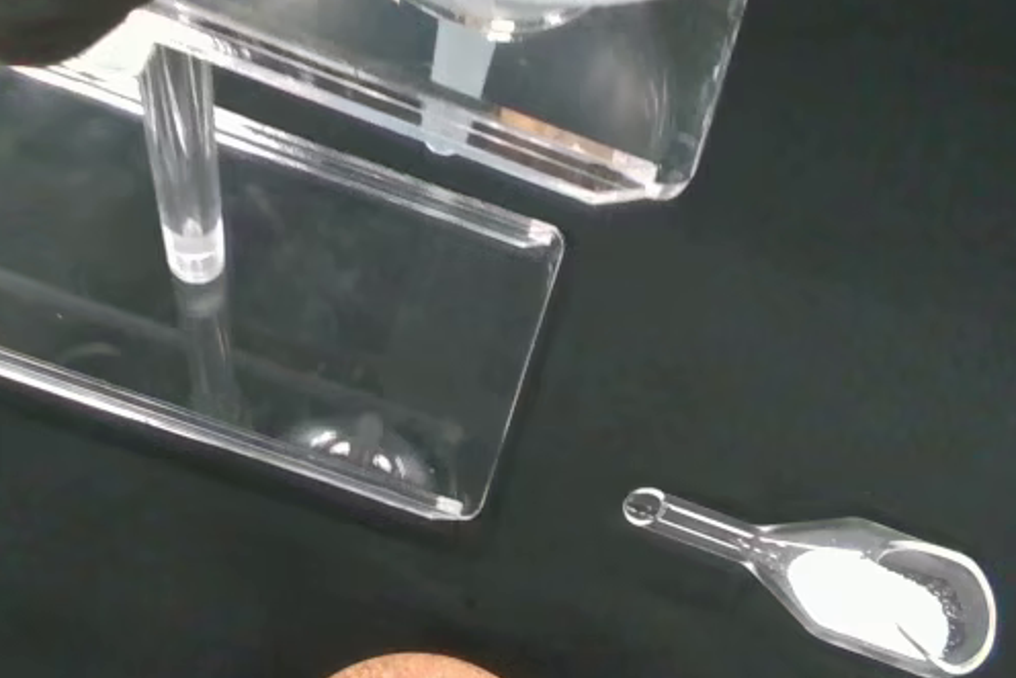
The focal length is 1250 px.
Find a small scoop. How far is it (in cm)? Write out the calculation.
Position in the image: (892, 599)
Edge pixels: (626, 503), (995, 634)
Apparent size = √((995 - 626)² + (634 - 503)²) = 392 px
True size ≈ 10.6 cm
Distance = focal length · true size / apparent size = 1250 · 10.6 / 392 = 33.8 cm
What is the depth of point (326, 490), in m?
0.344
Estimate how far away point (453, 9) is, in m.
0.178
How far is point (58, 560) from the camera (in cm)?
32.8
